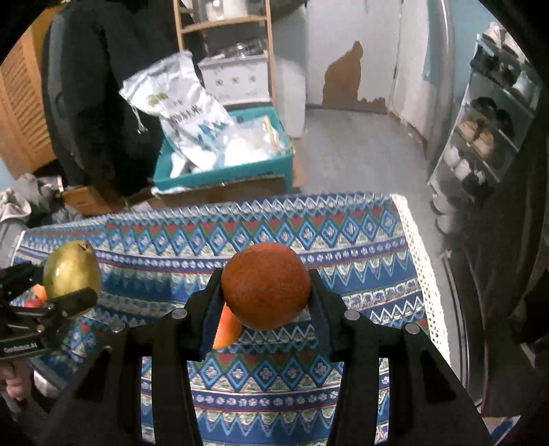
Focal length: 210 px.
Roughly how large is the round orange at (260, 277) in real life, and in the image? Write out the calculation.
True size ≈ 4.2 cm
Edges: (243, 249), (288, 322)
Size in pixels = √((288 − 243)² + (322 − 249)²) = 86 px
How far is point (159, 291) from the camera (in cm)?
29.5
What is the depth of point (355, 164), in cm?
99.5
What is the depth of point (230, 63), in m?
0.510
